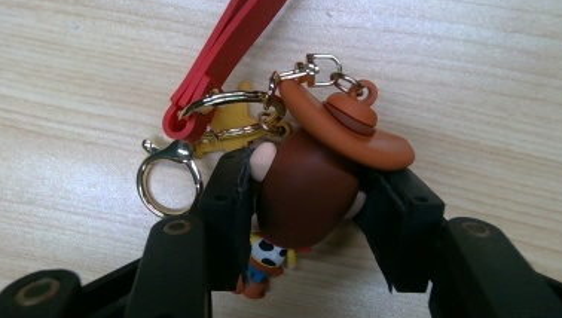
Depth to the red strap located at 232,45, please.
7.9 cm.
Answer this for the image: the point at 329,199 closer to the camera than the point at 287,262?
yep
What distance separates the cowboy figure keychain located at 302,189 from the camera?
It's 7.8 cm away.
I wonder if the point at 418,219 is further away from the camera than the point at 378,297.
nope
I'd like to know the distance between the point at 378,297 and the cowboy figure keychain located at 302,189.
~6.1 cm
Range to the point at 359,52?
I'd say 10.5 cm.
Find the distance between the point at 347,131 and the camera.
Estimated at 7.4 cm.
